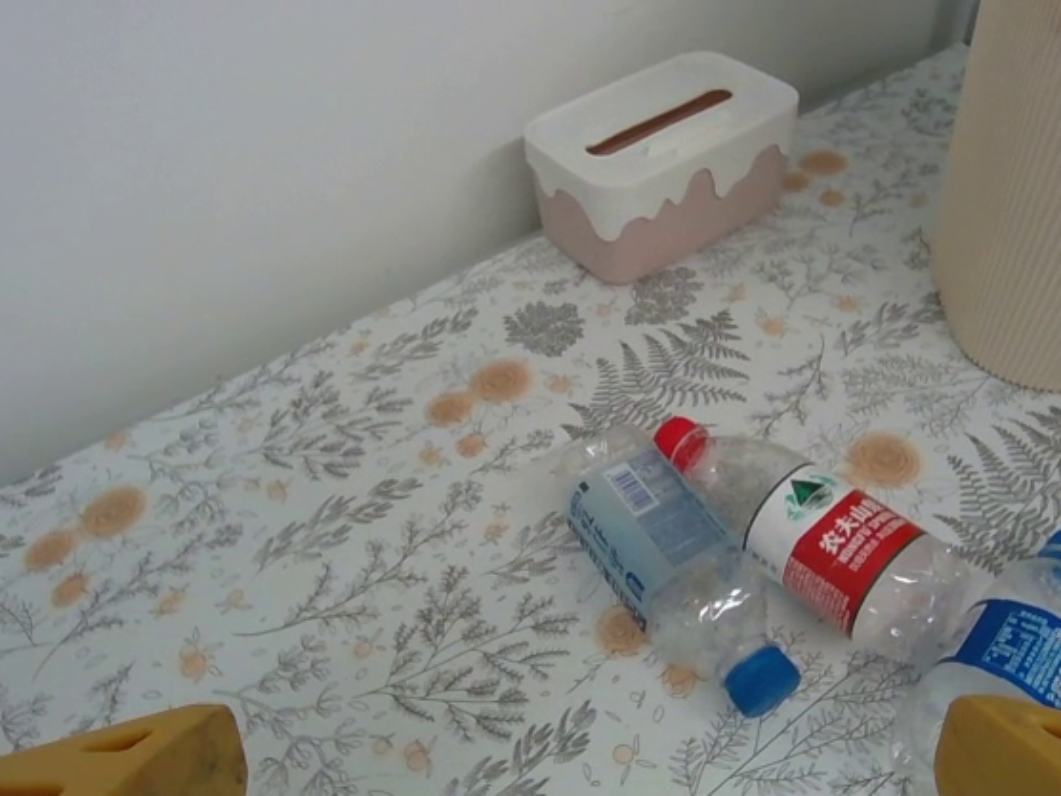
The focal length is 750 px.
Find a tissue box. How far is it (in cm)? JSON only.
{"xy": [655, 163], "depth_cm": 51.5}
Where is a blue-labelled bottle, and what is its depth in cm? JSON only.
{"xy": [1037, 640], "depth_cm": 31.2}
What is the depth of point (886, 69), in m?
0.814
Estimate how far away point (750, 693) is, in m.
0.334
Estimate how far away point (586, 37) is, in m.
0.587
